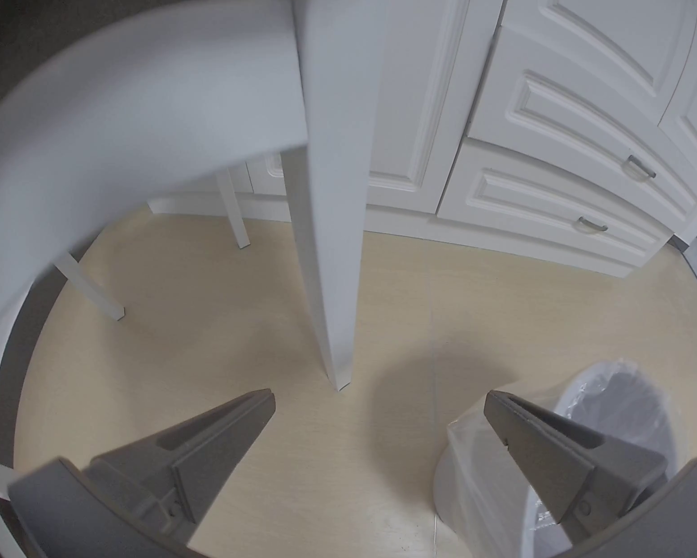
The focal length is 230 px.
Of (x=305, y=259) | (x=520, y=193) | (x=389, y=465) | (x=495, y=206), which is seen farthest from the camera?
(x=495, y=206)

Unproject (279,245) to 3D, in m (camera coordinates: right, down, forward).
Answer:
(-0.158, -0.076, 0.521)

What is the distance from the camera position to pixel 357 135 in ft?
0.221

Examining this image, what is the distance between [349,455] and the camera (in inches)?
11.07

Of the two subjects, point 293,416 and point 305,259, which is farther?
point 293,416

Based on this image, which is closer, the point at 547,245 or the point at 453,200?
the point at 453,200

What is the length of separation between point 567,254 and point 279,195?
768 millimetres

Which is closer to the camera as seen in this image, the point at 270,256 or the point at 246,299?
the point at 246,299

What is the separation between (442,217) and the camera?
18.40 inches

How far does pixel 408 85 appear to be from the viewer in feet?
0.923

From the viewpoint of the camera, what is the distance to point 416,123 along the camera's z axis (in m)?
0.327

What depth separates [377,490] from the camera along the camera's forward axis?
0.249 metres

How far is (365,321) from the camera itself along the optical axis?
41.3 centimetres

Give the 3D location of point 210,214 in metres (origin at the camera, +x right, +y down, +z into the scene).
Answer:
(-0.375, -0.172, 0.576)

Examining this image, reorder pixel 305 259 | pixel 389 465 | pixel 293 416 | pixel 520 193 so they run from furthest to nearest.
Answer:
1. pixel 520 193
2. pixel 293 416
3. pixel 389 465
4. pixel 305 259

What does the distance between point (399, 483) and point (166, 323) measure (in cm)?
48.8

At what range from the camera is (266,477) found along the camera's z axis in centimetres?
25.8

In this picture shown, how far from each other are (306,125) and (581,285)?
795 millimetres

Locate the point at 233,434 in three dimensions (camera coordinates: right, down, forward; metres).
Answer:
(-0.041, 0.052, 0.067)

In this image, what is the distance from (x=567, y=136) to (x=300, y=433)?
64.7 cm

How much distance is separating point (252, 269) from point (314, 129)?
0.460 m

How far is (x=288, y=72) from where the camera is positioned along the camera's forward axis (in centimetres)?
4.4

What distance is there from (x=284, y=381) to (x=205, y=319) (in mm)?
197
